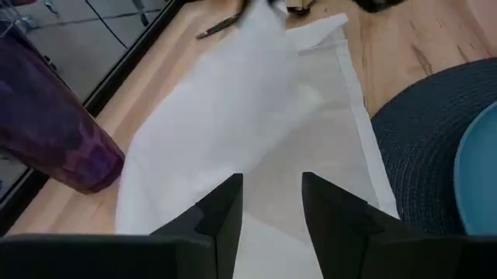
### How far sideways must you move the gripper to be aligned with the flat napkin at 256,116? Answer in a sentence.
The left-right offset of the flat napkin at 256,116 with respect to the end effector is 0.4 cm to the left.

### Going 30 cm along the direction the fingers point: short of the flat napkin at 256,116 still? True or false?
False.

